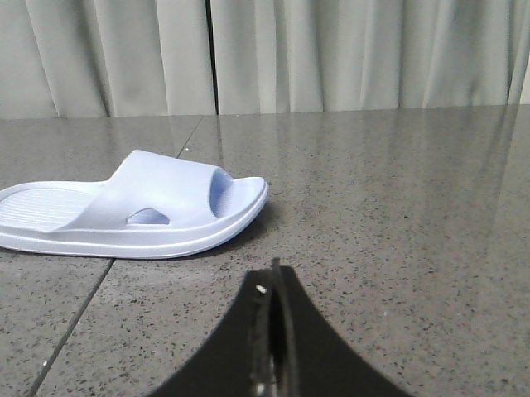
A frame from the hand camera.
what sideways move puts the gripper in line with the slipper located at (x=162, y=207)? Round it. left: 0.08 metres
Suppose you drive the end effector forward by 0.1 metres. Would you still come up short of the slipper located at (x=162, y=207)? yep
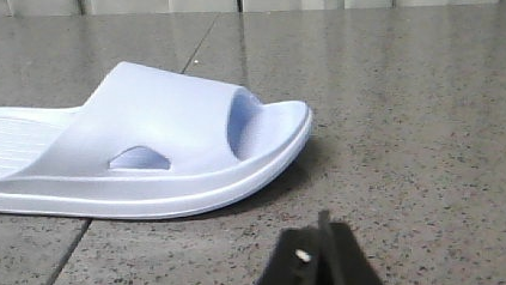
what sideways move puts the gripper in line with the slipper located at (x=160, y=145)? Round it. left: 0.08 metres
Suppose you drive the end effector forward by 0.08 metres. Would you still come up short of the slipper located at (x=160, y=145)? yep
